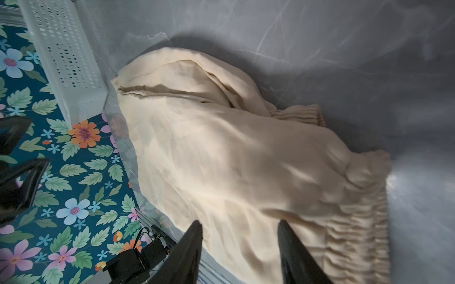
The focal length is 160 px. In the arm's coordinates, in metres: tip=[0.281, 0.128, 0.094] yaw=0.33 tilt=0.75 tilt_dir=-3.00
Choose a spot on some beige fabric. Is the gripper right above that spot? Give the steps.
Beige fabric: at (239, 168)
Spot straight below the gripper: (258, 206)
Error right in the image: about -0.020 m
Error up in the image: about 0.019 m
Image right, in the arm's axes = (cos(yaw), sin(yaw)) = (cos(0.33), sin(0.33)) = (0.946, 0.324)
Image up, in the arm's axes = (-sin(yaw), cos(yaw)) = (-0.324, 0.946)
Move = error right * image right + error up * image up = -0.020 * (0.946, 0.324) + 0.019 * (-0.324, 0.946) = (-0.025, 0.011) m
Target = tip + move = (0.281, 0.128) + (-0.025, 0.011) = (0.256, 0.139) m
Length of the move = sqrt((-0.025)^2 + 0.011^2) = 0.027 m
Lined up (within 0.02 m)? 0.027 >= 0.02, so no
